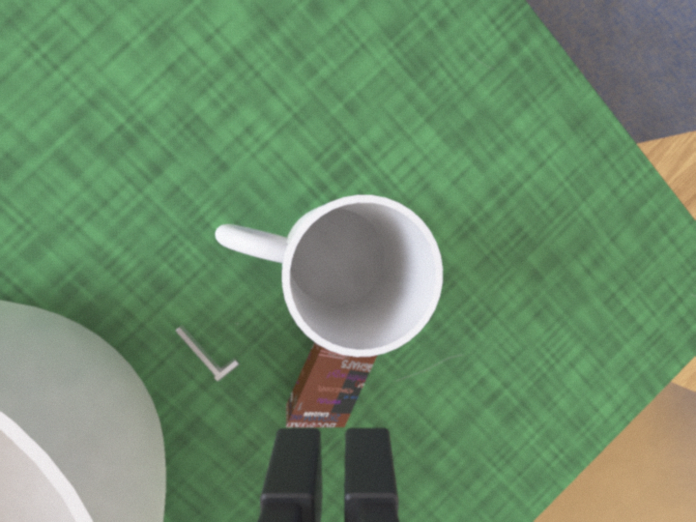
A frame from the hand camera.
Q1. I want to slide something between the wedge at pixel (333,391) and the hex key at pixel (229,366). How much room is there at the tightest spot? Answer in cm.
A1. about 4.0 centimetres

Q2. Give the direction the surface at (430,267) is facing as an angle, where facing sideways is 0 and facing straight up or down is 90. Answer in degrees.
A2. about 1 deg

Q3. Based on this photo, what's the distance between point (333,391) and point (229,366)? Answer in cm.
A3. about 7.1 centimetres

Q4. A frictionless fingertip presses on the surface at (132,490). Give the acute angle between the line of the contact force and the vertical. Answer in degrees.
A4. about 87 deg

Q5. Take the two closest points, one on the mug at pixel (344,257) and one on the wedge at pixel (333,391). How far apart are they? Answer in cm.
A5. about 1.2 centimetres

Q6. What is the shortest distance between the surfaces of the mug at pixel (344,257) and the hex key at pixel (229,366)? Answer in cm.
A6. about 6.1 centimetres

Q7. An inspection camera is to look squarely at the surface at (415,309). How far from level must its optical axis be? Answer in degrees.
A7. about 0 deg

